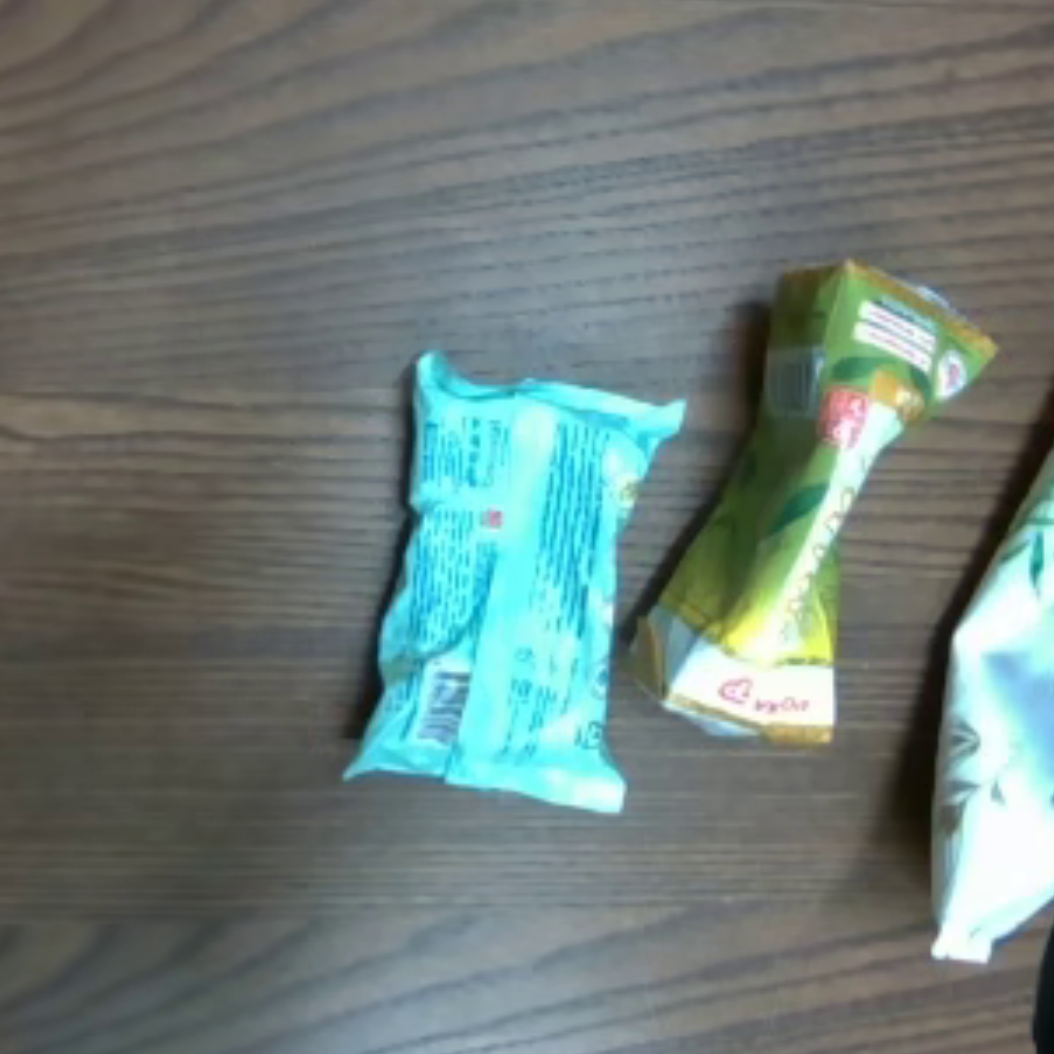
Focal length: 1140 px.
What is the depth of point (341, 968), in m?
0.359
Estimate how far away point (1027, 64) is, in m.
0.358
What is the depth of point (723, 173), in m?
0.353
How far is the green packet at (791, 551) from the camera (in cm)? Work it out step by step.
True size ≈ 12.8 cm
Opposite edges: (718, 730), (900, 286)
Apparent size = √((900 - 718)² + (730 - 286)²) = 480 px
Depth = focal length × true size / apparent size = 1140 × 12.8 / 480 = 30.4 cm
